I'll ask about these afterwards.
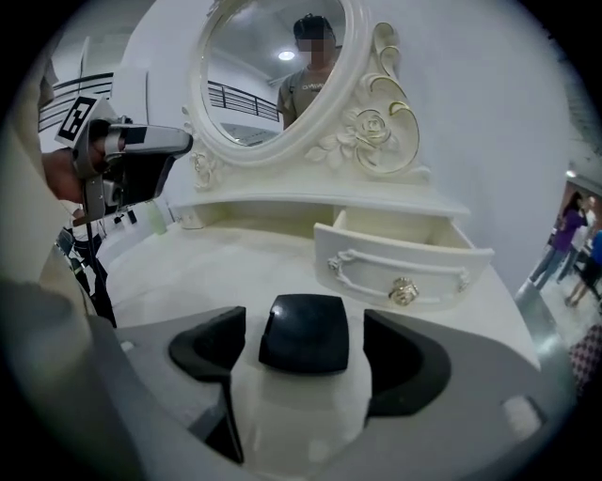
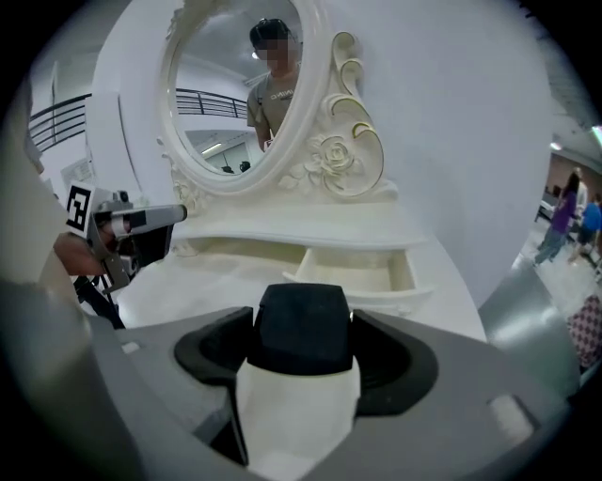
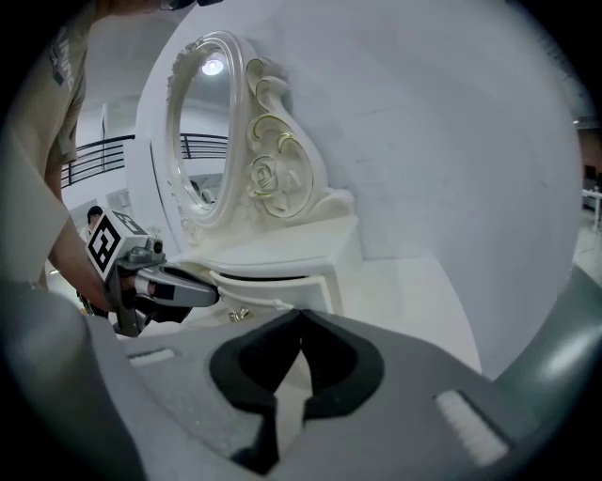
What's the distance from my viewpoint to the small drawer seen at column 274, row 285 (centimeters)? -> Close to 11.5 cm.
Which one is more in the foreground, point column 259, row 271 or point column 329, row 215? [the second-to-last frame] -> Going with point column 329, row 215.
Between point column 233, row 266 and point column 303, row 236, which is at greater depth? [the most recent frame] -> Point column 303, row 236 is more distant.
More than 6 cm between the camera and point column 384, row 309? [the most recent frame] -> Yes.
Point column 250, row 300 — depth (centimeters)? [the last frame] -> I'd estimate 12.3 cm.
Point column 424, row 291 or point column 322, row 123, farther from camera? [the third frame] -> My answer is point column 322, row 123.
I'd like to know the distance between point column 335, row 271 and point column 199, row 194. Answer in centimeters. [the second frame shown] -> It's about 47.4 cm.
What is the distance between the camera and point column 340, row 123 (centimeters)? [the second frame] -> The camera is 20.6 cm from point column 340, row 123.
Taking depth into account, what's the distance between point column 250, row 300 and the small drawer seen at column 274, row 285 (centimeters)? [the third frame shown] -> Approximately 3.3 cm.
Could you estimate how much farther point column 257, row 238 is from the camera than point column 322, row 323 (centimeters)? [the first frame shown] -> Point column 257, row 238 is farther by 18.7 cm.
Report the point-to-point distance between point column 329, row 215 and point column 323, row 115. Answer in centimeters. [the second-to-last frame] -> approx 18.4 cm
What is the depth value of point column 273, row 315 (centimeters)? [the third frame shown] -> I'd estimate 9.7 cm.
